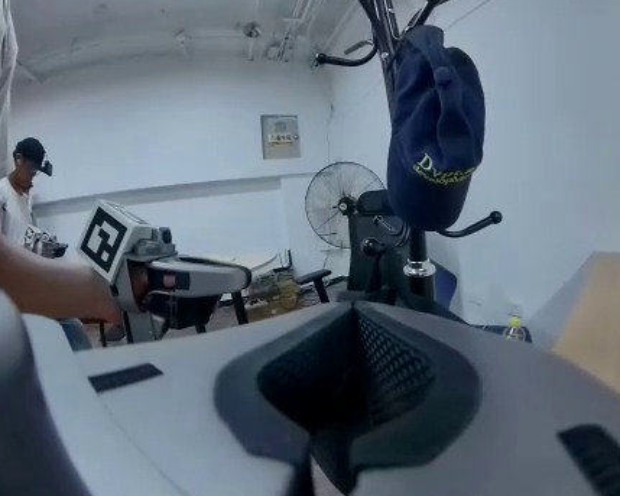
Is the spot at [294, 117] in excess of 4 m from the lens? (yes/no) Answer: No.
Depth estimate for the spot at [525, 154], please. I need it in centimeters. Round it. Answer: About 65 cm.
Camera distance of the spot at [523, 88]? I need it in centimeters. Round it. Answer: About 52 cm.
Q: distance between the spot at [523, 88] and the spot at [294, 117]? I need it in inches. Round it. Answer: About 93 in.
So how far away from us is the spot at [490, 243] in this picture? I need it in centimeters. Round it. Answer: About 98 cm.
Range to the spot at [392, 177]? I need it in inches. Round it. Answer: About 11 in.
